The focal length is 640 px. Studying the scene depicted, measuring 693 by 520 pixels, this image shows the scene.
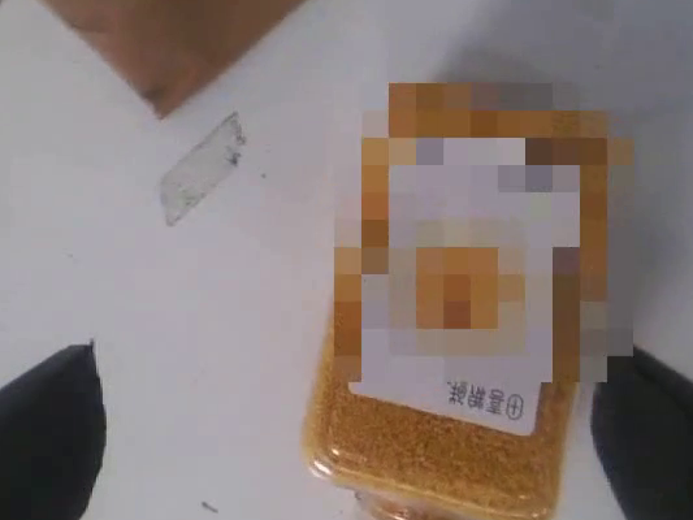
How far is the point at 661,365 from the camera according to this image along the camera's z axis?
0.350 ft

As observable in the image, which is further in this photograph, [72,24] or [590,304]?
[590,304]

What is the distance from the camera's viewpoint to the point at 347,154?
0.274 metres

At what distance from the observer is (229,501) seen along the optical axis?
26.1cm

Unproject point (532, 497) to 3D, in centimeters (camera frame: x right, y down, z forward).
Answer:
(5.3, 6.8, 19.0)

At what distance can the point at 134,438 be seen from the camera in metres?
0.271

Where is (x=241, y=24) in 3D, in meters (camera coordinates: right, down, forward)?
(-0.045, -0.101, 0.269)

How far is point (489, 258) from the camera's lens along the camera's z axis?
19.7 cm

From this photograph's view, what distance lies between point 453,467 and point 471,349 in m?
0.034

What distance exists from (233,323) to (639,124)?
182 millimetres

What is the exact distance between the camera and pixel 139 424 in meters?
0.271

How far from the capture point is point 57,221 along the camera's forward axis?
0.956 feet

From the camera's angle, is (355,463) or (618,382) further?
(355,463)

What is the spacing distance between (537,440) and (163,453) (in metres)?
0.153

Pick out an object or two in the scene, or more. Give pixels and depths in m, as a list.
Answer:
- bottle (460,328): 0.196 m
- paper bag (176,3): 0.232 m

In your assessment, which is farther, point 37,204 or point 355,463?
point 37,204

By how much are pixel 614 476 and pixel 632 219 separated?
0.508 ft

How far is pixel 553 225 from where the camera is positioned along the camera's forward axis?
0.196 meters
